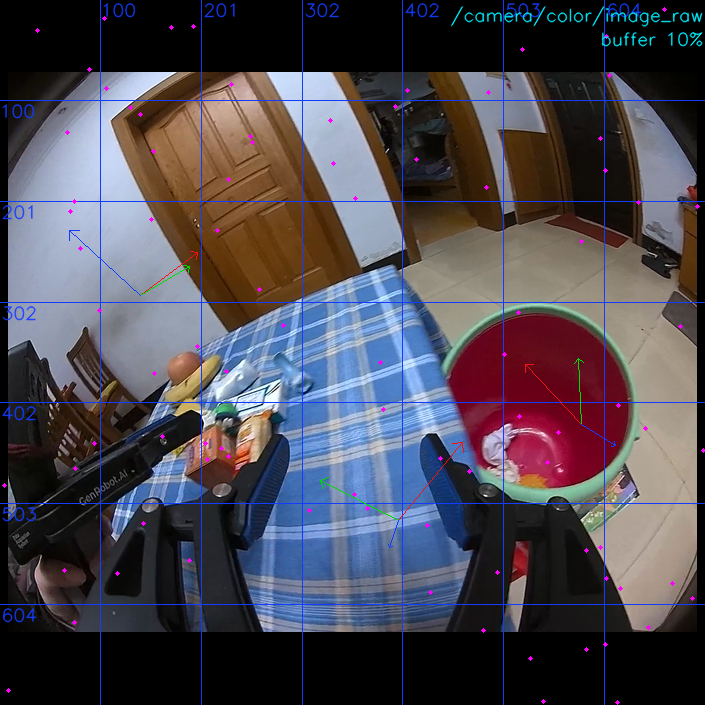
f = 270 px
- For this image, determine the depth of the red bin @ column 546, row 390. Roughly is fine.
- roughly 339 mm
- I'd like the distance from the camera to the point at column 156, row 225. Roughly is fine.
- roughly 1058 mm
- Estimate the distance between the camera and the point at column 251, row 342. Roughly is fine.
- roughly 454 mm
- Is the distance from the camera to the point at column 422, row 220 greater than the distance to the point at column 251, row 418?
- yes
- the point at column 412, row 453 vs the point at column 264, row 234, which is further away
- the point at column 264, row 234
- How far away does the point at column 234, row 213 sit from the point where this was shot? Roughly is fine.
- roughly 1396 mm
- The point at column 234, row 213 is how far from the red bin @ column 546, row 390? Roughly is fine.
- roughly 1866 mm
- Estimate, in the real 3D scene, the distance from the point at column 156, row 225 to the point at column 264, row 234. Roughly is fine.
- roughly 743 mm
